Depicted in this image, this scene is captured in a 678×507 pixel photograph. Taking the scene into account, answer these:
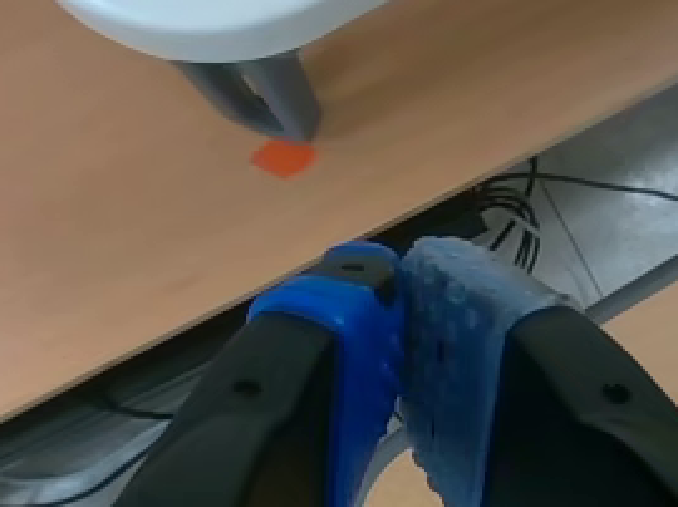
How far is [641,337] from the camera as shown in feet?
1.362

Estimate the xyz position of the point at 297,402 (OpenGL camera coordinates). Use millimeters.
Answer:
(-4, -14, -92)

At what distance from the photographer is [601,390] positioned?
3.64 inches

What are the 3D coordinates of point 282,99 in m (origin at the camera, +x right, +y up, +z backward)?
(-0.020, 0.054, -0.348)

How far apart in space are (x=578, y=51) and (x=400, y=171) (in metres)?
0.094

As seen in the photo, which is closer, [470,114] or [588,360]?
[588,360]

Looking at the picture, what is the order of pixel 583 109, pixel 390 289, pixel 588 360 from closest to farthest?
pixel 588 360, pixel 390 289, pixel 583 109

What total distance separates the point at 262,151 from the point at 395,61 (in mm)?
73

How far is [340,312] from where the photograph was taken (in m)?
0.108

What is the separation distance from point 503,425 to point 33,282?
389 mm

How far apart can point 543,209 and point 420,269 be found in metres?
1.057

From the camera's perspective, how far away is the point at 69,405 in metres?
0.619

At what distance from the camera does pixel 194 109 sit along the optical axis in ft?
1.494

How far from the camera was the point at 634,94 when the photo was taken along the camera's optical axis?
43.5cm

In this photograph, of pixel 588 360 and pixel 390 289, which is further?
pixel 390 289

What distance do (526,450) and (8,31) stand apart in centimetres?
42.8

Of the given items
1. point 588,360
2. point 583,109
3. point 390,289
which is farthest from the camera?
point 583,109

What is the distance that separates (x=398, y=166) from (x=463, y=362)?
333 mm

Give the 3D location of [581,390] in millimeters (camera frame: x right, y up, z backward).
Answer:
(22, -13, -92)

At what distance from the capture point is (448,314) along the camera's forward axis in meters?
0.118

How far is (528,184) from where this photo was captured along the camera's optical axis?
114.3 centimetres

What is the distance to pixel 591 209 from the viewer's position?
115.5cm
